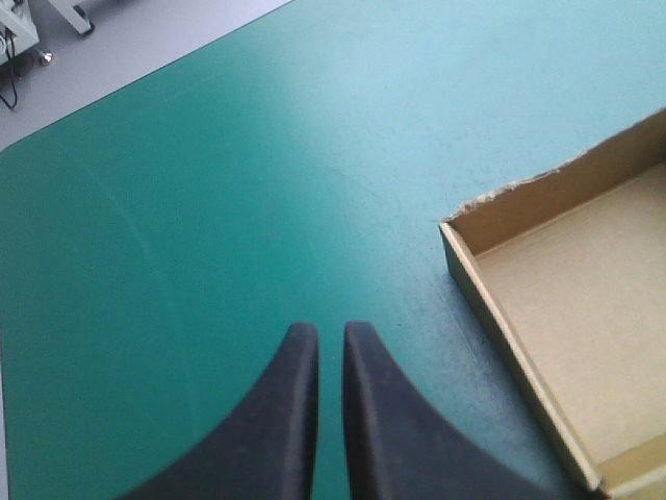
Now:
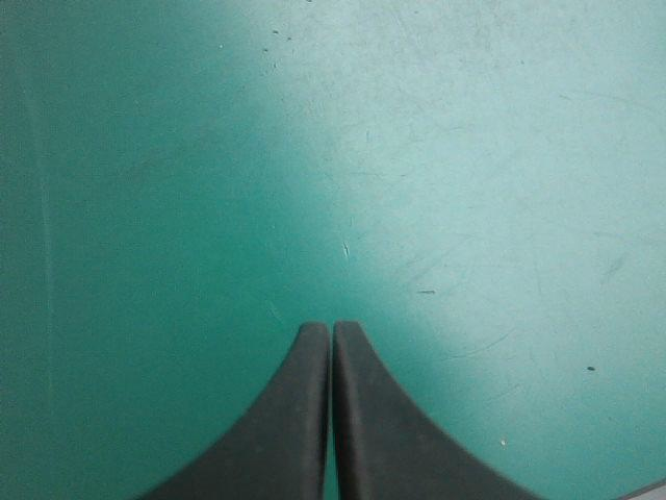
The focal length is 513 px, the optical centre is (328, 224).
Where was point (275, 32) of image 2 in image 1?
hidden
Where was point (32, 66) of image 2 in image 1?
[200, 379]
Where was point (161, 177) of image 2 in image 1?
hidden
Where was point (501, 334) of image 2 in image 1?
out of view
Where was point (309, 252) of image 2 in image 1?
out of view
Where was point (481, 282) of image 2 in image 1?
out of view
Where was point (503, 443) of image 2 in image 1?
out of view
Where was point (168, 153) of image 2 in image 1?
hidden
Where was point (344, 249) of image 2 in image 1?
out of view
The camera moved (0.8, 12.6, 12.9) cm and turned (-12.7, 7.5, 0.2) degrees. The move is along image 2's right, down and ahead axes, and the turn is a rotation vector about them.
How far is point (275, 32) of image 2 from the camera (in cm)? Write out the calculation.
In image 1: hidden, so can't triangulate
Depth ≈ 28.7 cm
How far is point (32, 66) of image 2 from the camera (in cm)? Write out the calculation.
In image 1: (200, 379)
Lens distortion: small
Corrected for the turn = (200, 379) rotated by (12.7, -7.5, -0.2) degrees = (133, 265)
Shift in y = 265 - 66 = 199 px
Pixels from centre = 265 - 224 = 41 px
Depth = (focal length · move down - pixels from centre · move ahead) / shift = (513 · 12.6 - 41 · 12.9) / 199 = (6463.8 - 528.9) / 199 = 5934.9 / 199 = 29.8 cm
